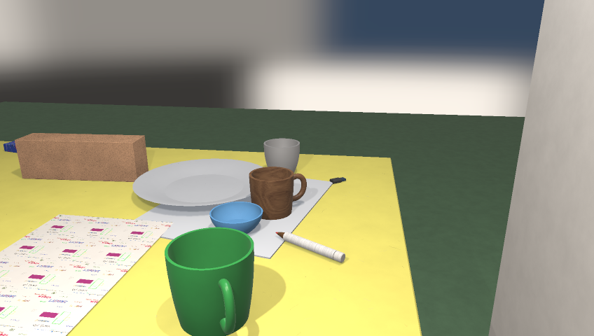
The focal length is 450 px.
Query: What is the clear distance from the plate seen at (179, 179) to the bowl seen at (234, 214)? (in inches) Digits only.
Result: 0.9
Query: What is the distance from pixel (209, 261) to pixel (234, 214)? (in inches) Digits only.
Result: 8.2
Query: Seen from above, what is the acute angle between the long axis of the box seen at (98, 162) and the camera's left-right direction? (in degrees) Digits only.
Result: 5
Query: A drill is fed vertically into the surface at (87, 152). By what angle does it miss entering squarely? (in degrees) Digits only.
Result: 90
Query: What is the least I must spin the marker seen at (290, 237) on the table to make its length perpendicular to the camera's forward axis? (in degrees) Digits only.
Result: 39
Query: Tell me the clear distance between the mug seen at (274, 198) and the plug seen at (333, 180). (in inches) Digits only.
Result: 5.0
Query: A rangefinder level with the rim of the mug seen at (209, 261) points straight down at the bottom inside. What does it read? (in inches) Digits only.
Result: 3.4
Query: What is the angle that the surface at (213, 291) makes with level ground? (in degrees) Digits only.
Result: 87
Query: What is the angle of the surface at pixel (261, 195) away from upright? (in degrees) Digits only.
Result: 3
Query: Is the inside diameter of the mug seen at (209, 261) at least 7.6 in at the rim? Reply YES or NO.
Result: NO
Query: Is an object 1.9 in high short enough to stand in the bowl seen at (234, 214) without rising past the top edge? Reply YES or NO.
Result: NO
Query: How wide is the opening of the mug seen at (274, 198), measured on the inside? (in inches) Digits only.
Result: 2.7
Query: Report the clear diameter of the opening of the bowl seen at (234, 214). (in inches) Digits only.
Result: 3.1
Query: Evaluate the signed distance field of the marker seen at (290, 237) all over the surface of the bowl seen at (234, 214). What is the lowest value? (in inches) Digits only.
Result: 1.2
